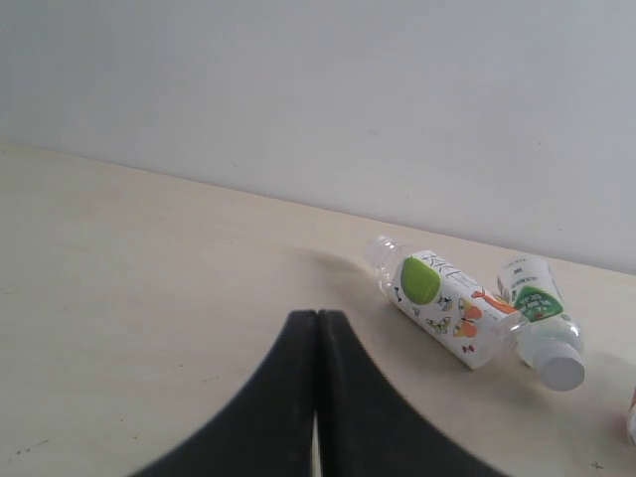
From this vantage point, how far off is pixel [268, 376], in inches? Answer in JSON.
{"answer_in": 3.3}
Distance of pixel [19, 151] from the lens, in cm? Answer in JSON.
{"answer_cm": 66.1}
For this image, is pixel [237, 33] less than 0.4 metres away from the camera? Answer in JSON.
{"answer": false}
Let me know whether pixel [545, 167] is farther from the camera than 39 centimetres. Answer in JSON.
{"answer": true}
